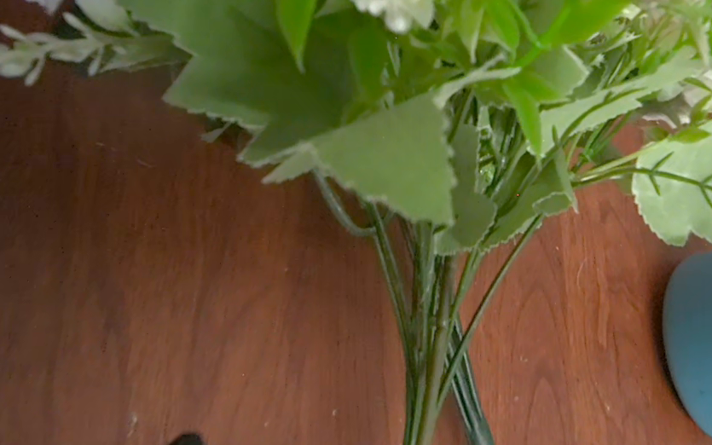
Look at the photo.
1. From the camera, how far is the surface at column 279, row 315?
0.218 m
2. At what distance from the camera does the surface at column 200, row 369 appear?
0.205 m
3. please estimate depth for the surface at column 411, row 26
0.090 m
